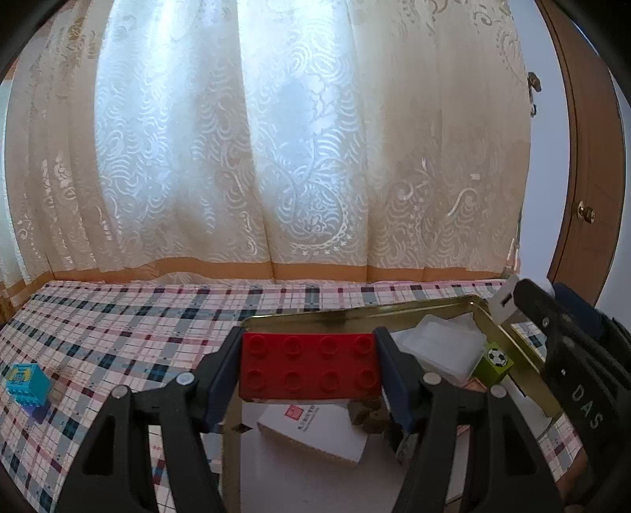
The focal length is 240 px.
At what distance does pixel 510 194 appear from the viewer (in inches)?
11.63

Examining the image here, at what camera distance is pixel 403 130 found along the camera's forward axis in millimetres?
272

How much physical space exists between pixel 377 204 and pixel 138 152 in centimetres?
38.2

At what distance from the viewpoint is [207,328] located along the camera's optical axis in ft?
0.929

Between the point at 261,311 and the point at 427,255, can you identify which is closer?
the point at 261,311

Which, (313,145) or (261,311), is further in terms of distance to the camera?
(261,311)

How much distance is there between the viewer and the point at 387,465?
0.429ft

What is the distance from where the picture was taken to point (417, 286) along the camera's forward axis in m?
0.368

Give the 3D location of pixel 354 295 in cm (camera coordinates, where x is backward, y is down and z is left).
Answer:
(-35.2, 3.8, -6.7)

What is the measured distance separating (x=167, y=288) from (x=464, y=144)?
520mm

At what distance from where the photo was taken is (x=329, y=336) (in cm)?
10.4

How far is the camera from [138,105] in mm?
240

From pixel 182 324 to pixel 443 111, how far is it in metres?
0.461

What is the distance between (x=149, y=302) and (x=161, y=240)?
0.364 feet

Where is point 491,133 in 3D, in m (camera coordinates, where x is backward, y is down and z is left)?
(-0.245, -0.208, -0.280)

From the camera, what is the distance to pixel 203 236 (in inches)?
13.63

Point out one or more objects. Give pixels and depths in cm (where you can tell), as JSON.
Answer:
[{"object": "plaid cloth", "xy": [118, 328], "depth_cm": 26.1}, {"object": "blue block", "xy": [28, 385]}, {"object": "red studded brick", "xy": [308, 365], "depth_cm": 9.6}, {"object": "gold-rimmed metal tray", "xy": [355, 310], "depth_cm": 24.4}, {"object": "clear plastic case", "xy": [444, 347]}, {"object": "white card box", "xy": [316, 430], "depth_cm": 14.1}]

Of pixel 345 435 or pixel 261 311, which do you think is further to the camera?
pixel 261 311
